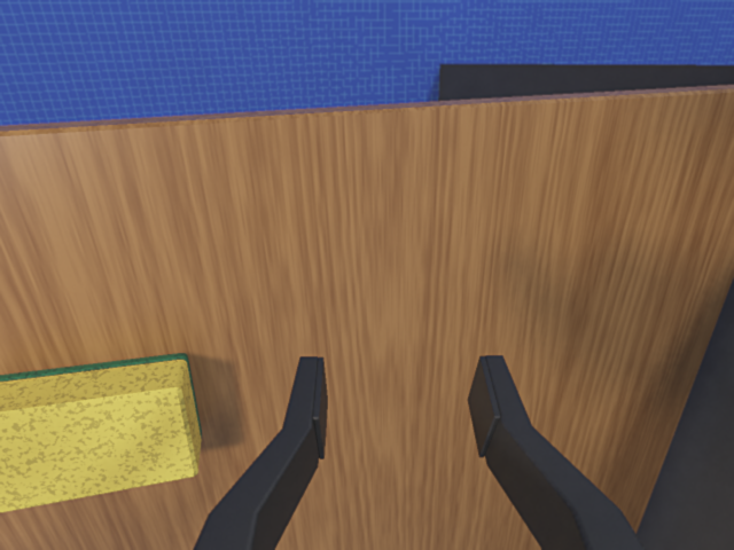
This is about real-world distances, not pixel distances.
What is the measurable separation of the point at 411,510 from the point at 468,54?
0.88 metres

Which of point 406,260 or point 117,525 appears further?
point 117,525

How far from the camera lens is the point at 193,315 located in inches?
9.92

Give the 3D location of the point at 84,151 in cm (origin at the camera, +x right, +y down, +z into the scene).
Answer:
(-13.1, -5.7, 20.4)

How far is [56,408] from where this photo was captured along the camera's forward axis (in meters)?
0.22

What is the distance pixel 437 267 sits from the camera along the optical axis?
0.28m

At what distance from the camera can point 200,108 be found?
2.746 ft

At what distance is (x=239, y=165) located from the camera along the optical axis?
224 millimetres

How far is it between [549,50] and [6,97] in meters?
1.06

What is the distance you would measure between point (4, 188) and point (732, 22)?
4.759 feet

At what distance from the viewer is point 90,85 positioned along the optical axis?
30.62 inches

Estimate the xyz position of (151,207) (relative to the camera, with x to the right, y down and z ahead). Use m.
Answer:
(-0.108, -0.034, 0.222)

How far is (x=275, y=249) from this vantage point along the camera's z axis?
24.8 cm

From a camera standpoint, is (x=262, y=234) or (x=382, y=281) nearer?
(x=262, y=234)

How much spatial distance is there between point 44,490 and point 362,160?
24.6cm

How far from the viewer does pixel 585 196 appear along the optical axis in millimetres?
287

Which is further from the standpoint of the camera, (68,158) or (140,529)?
(140,529)
